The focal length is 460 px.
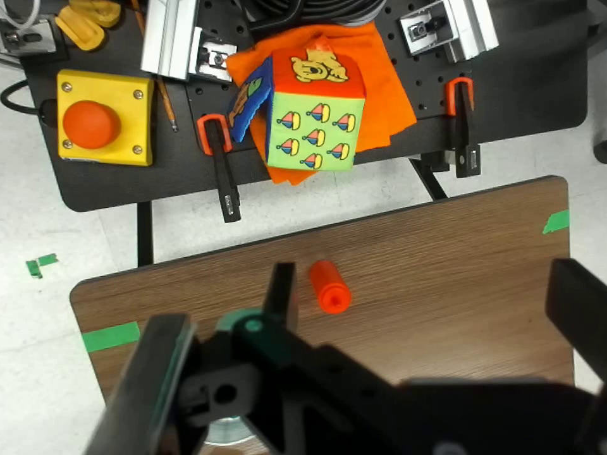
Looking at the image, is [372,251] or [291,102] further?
[372,251]

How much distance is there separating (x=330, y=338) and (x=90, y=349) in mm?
283

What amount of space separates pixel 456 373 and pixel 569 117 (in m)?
0.379

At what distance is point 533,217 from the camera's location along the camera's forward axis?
2.022ft

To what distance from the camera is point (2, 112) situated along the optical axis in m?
1.105

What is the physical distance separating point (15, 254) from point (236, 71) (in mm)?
992

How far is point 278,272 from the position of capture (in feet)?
0.487

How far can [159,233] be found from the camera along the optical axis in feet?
4.048

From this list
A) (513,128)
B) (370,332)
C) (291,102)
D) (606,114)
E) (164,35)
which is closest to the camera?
(291,102)

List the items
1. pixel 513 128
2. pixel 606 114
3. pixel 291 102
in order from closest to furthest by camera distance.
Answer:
pixel 291 102 → pixel 513 128 → pixel 606 114

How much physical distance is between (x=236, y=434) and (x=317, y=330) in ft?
0.543

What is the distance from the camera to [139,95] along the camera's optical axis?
16.77 inches

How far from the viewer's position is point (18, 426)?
4.263 feet

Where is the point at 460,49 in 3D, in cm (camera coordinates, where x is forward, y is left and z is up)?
(46.8, -16.2, 18.4)

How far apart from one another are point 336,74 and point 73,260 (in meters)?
1.027

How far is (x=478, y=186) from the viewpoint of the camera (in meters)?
1.346

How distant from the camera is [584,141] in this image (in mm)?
1360

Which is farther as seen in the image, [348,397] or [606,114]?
[606,114]

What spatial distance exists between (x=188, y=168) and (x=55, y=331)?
963 millimetres

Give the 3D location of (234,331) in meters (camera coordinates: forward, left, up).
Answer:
(0.115, 0.017, -0.025)

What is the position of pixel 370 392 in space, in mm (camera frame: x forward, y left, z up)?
(84, -12, -30)

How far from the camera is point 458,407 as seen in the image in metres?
0.085

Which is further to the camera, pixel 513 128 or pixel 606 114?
pixel 606 114
